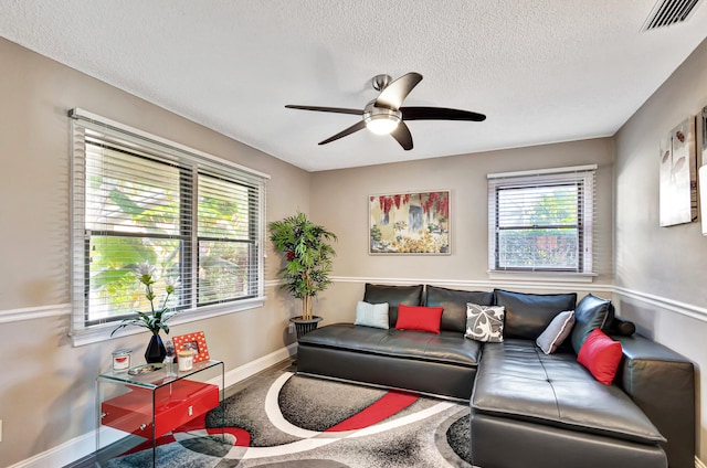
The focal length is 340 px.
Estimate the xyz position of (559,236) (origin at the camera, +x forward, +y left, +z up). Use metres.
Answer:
(3.73, -2.25, -0.03)

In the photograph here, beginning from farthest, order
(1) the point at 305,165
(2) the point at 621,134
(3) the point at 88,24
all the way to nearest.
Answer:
(1) the point at 305,165
(2) the point at 621,134
(3) the point at 88,24

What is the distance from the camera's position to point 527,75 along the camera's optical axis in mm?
2352

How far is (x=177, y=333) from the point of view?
293 centimetres

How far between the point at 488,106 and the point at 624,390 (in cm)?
227

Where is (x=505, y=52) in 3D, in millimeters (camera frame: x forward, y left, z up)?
(2078, -926, 1108)

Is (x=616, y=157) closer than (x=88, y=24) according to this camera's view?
No

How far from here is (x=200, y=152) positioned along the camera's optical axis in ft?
10.3

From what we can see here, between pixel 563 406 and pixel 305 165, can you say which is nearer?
pixel 563 406

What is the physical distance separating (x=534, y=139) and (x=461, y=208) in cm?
107

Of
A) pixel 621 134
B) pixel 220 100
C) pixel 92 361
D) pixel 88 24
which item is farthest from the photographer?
pixel 621 134

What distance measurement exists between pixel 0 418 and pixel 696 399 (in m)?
3.99

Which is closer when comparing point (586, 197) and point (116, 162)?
point (116, 162)

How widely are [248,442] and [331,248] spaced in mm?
2574

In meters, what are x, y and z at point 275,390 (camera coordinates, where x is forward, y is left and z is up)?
(3.31, 0.76, -1.52)

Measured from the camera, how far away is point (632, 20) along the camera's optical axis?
5.86 feet

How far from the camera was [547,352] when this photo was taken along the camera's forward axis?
2.95 meters

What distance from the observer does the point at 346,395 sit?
3.20 meters

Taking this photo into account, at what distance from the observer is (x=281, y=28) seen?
1.85 metres

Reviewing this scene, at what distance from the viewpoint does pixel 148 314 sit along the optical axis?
267 cm

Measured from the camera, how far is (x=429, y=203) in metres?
4.33

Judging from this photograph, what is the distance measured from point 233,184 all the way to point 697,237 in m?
3.71

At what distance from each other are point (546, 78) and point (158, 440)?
379cm
